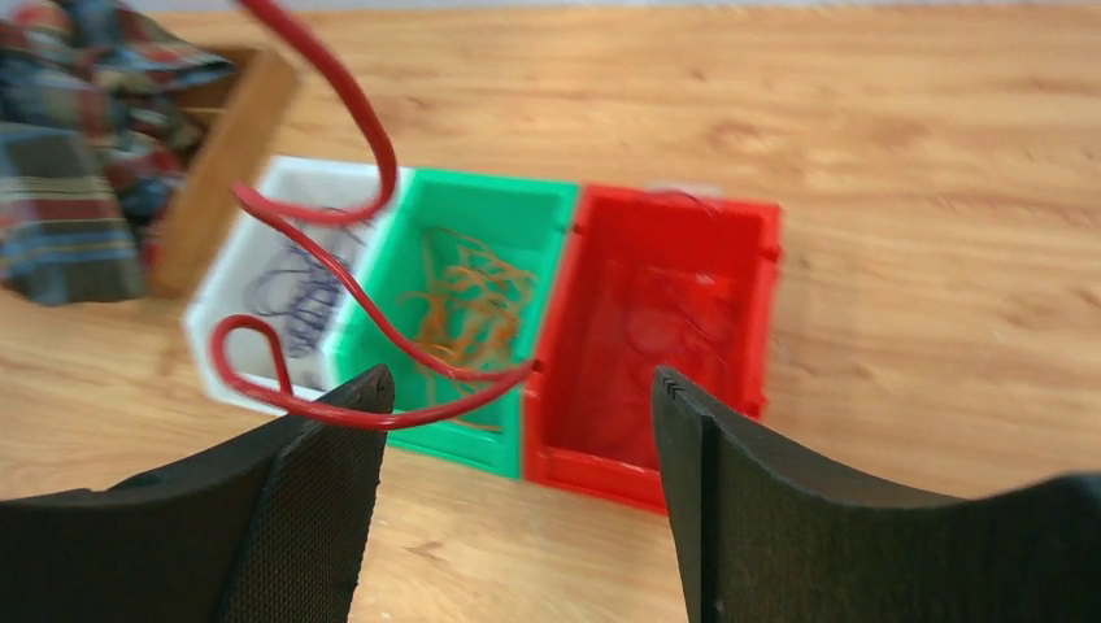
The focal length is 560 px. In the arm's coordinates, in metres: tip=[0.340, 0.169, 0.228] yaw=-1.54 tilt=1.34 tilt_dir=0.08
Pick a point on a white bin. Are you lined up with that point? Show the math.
White bin: pixel (265, 282)
Where the gripper would land if lowered straight down: (599, 491)
Gap right in the picture ≈ -0.243 m
Gap up in the picture ≈ 0.156 m
Picture right, in the arm's axes = (cos(yaw), sin(yaw)) = (cos(-1.54), sin(-1.54)) = (0.031, -1.000)
Picture up, in the arm's axes = (-sin(yaw), cos(yaw)) = (1.000, 0.031)
Move = gap right · picture right + gap up · picture up = -0.243 · (0.031, -1.000) + 0.156 · (1.000, 0.031) = (0.148, 0.248) m
Target = tip + move = (0.340, 0.169) + (0.148, 0.248) = (0.488, 0.417) m
Distance to move = √(0.148² + 0.248²) = 0.289 m
Lined up (within 0.02 m)? 0.289 ≥ 0.02, so no
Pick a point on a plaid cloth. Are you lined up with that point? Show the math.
Plaid cloth: pixel (70, 262)
Where the gripper would land if lowered straight down: (599, 491)
Gap right in the picture ≈ -0.373 m
Gap up in the picture ≈ 0.162 m
Picture right, in the arm's axes = (cos(yaw), sin(yaw)) = (cos(-1.54), sin(-1.54)) = (0.031, -1.000)
Picture up, in the arm's axes = (-sin(yaw), cos(yaw)) = (1.000, 0.031)
Move = gap right · picture right + gap up · picture up = -0.373 · (0.031, -1.000) + 0.162 · (1.000, 0.031) = (0.150, 0.378) m
Target = tip + move = (0.340, 0.169) + (0.150, 0.378) = (0.490, 0.547) m
Distance to move = √(0.150² + 0.378²) = 0.407 m
Lined up (within 0.02 m)? 0.407 ≥ 0.02, so no
